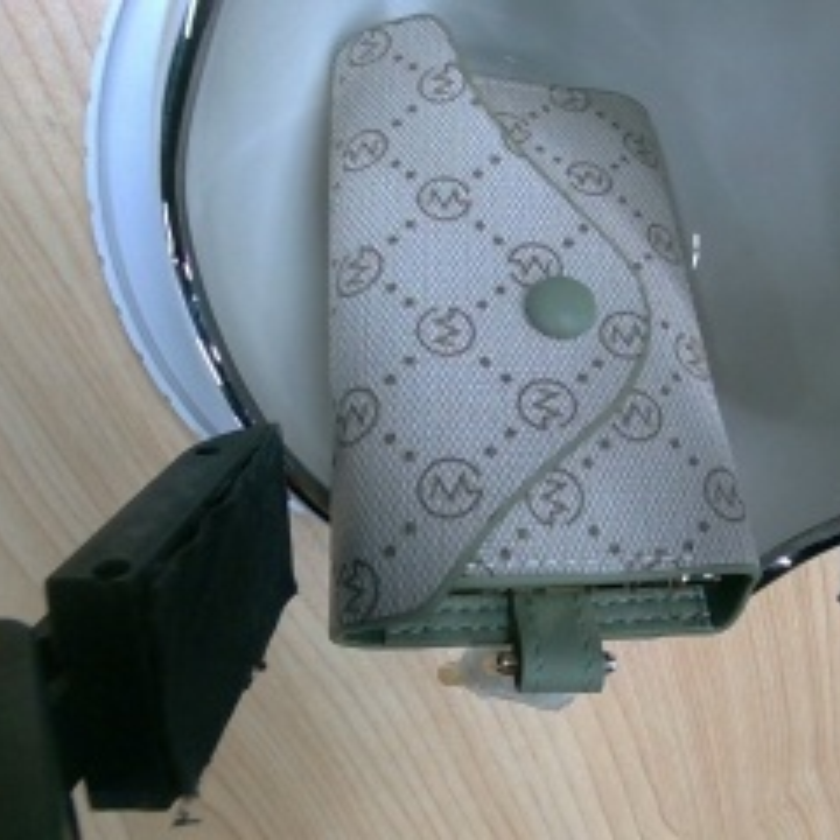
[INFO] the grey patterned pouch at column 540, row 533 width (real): 5.8 cm
